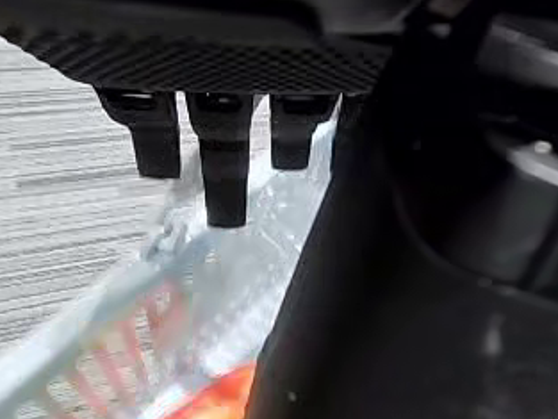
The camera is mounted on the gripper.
Prompt: Is the gap between the camera and the point at (x=344, y=302) smaller than 10 centimetres? Return a boolean.
Response: true

Prompt: Tell me the distance from the viewpoint to the point at (x=214, y=27). (Unit: centimetres)
Response: roughly 6.0 centimetres

Prompt: Depth to the point at (x=305, y=38), please. (Unit: centimetres)
Response: roughly 6.1 centimetres

Prompt: How far is the point at (x=93, y=18) from me, looking through this camera? (Unit: centimetres)
Response: roughly 6.0 centimetres

Prompt: Which is closest to the camera between the point at (x=344, y=102) and the point at (x=302, y=287)?
Response: the point at (x=302, y=287)

